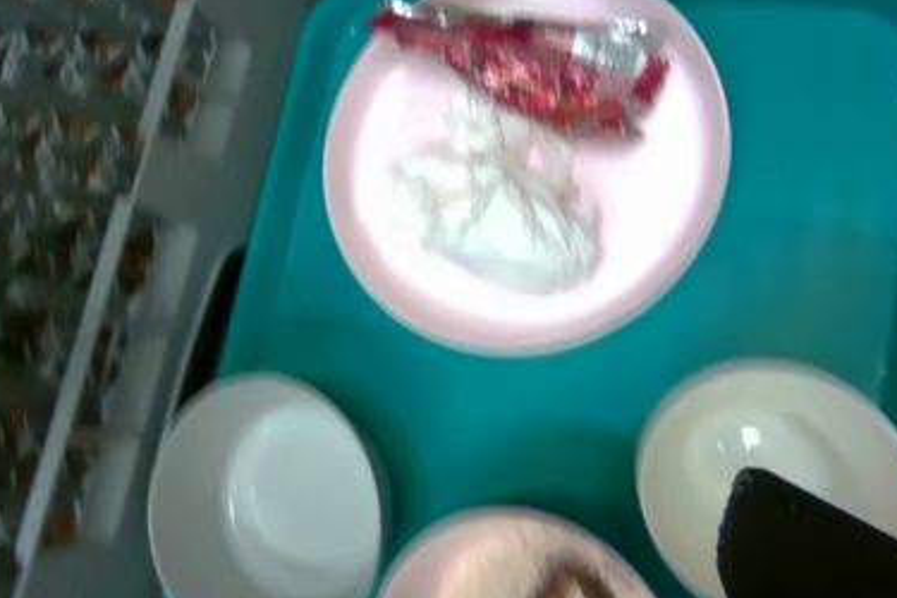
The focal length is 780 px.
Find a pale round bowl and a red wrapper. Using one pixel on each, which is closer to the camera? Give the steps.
Pale round bowl: pixel (766, 415), depth ≈ 23.9 cm
Red wrapper: pixel (575, 72), depth ≈ 34.6 cm
Compare the depths: 23.9 < 34.6
Answer: pale round bowl
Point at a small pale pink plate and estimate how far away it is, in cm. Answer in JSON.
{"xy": [654, 180], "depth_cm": 33.6}
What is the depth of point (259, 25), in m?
0.39
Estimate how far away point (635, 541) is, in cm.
32.0
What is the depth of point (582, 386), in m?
0.34
